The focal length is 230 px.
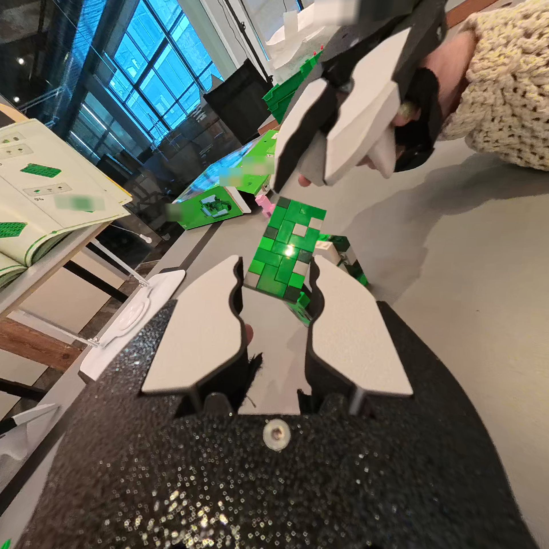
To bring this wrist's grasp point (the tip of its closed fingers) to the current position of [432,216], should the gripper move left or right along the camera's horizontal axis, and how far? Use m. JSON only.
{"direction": "right", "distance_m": 0.150}

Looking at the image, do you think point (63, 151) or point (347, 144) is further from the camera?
point (63, 151)

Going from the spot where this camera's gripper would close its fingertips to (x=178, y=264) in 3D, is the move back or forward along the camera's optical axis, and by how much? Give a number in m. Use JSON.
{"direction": "forward", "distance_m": 0.377}

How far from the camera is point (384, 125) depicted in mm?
122

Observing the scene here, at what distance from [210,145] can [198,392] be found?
4.472 metres

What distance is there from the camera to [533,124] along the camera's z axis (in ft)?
0.538

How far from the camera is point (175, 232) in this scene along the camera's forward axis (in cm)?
326.7

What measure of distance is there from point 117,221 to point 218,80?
8.794 ft

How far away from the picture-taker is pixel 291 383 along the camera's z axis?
188 mm

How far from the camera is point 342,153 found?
122mm

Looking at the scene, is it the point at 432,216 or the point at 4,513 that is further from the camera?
the point at 4,513

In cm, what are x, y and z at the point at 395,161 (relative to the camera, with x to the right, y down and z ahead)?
(8.1, -7.5, 15.4)

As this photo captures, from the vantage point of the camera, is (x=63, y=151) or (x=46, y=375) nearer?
(x=63, y=151)

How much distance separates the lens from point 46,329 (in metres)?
2.782

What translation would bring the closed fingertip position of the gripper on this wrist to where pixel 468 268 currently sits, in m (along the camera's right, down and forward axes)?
(0.143, 0.005, 0.027)

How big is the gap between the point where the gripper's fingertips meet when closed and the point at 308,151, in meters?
0.098

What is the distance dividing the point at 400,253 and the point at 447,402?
177 millimetres

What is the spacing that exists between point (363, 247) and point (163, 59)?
547.1cm

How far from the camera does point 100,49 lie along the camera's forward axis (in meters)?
3.741

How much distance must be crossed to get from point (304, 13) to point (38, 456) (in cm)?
86.0

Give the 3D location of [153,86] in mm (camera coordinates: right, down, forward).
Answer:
(-2207, -3426, 4198)

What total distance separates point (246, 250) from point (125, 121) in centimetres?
556.8

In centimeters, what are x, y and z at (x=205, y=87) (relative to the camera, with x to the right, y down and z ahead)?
(-119.9, -326.2, 401.5)

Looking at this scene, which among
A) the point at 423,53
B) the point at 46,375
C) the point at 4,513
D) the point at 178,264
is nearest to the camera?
the point at 423,53

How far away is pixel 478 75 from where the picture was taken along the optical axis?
164 mm

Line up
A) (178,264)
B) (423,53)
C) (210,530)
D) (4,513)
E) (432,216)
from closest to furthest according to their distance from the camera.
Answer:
1. (210,530)
2. (423,53)
3. (432,216)
4. (4,513)
5. (178,264)

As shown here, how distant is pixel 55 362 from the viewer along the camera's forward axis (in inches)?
73.90
